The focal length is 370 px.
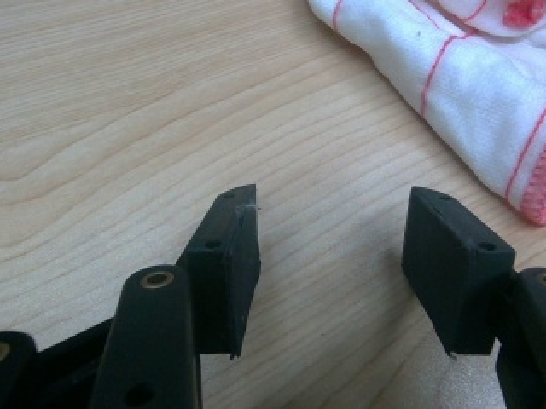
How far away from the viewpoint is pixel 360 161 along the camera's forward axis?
0.125 m

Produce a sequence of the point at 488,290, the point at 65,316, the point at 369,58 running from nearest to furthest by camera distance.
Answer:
1. the point at 488,290
2. the point at 65,316
3. the point at 369,58

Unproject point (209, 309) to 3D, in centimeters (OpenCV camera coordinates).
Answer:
(-1.2, 2.0, 7.1)

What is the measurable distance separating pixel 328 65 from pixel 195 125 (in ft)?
0.193

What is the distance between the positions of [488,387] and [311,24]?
15.0 cm

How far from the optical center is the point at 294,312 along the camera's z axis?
10.1 cm

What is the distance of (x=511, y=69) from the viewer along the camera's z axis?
0.358 feet

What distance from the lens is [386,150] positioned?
12.6cm

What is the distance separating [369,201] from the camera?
0.117 m

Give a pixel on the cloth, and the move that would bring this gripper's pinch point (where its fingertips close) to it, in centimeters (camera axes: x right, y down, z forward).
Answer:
(485, 70), offset (4.9, -4.9, -0.2)

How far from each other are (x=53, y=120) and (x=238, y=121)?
0.222ft

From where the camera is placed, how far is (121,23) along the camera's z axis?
0.168 meters

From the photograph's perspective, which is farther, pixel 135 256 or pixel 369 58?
pixel 369 58

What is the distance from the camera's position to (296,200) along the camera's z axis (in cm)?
11.9

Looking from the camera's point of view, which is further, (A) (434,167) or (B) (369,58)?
(B) (369,58)

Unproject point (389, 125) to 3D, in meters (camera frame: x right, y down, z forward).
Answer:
(0.043, -0.029, 0.132)

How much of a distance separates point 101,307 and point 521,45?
0.591ft

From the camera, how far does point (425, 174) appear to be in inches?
4.76
